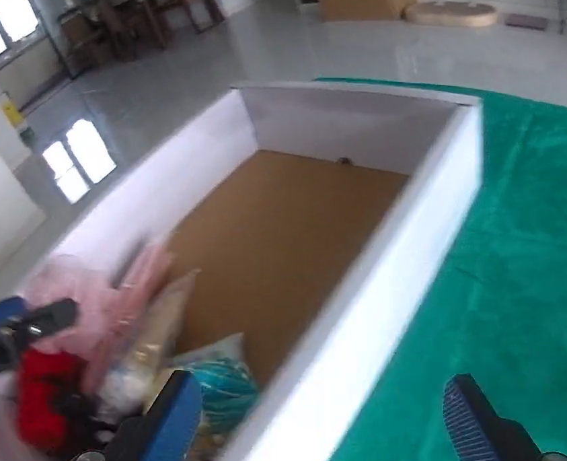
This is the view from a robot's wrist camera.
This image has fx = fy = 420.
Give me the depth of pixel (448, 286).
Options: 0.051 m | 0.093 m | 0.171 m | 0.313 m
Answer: 0.313 m
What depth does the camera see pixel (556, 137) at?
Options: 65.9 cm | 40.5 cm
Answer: 40.5 cm
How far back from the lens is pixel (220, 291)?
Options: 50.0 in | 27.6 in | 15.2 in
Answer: 15.2 in
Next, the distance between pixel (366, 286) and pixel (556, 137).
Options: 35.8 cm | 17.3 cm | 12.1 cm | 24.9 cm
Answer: 35.8 cm
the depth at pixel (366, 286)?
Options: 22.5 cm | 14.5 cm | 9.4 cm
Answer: 22.5 cm
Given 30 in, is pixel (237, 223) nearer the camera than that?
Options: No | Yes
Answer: Yes
